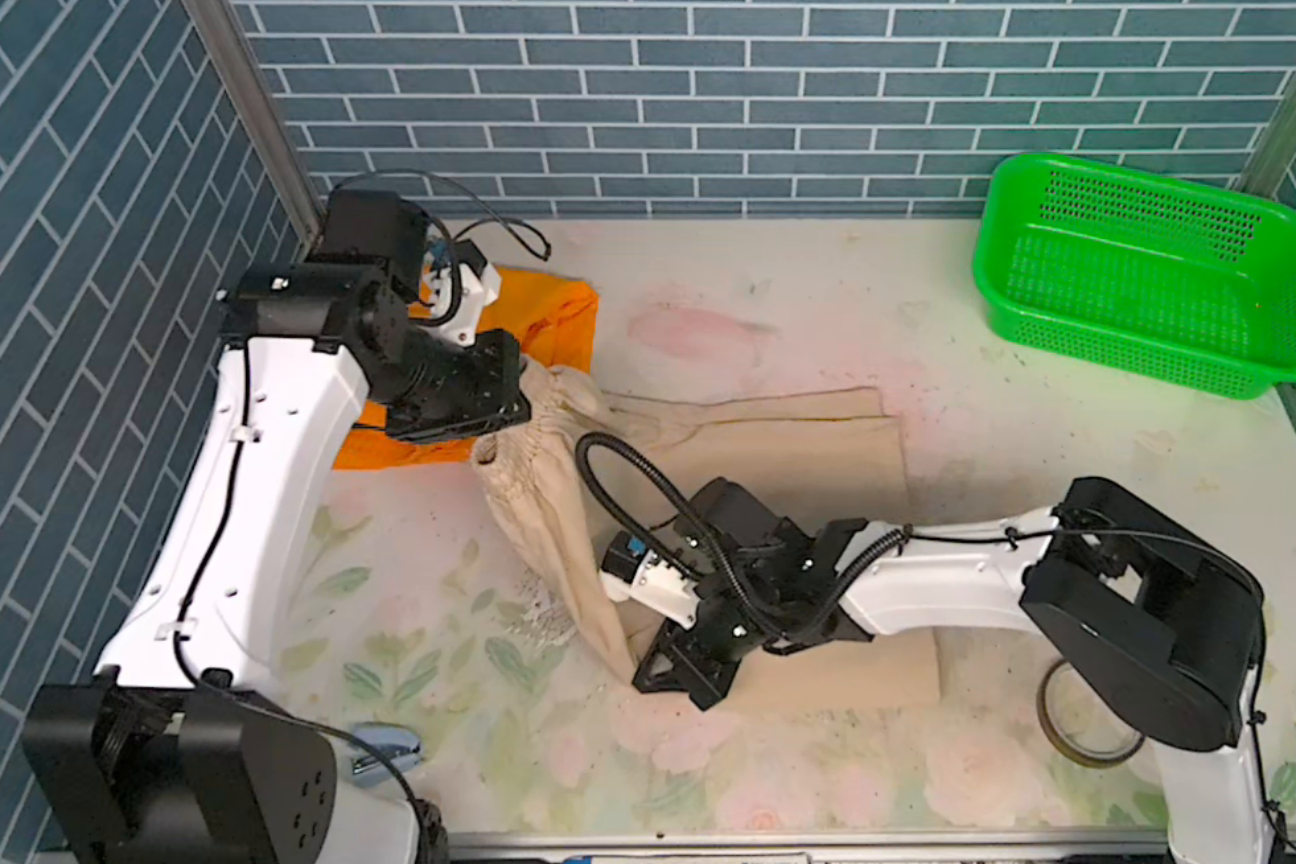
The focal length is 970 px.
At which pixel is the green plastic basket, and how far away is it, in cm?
(1184, 284), 118.0 cm
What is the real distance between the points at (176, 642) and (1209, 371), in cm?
96.5
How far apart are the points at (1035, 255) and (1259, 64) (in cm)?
32.7
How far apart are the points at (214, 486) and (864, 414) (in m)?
0.702
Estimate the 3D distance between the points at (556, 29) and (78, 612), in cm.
71.8
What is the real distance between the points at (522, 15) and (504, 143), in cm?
19.0
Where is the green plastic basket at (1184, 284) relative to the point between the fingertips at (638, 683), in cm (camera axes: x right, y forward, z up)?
62.8, 32.4, 35.9
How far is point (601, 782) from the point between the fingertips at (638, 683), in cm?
8.3
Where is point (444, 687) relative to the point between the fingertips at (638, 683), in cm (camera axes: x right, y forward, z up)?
-17.5, 1.4, -0.9
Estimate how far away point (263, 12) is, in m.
1.061
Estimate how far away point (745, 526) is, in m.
0.736
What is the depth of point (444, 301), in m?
0.692
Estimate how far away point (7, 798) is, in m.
0.750
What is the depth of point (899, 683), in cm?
85.3
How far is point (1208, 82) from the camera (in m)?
1.132
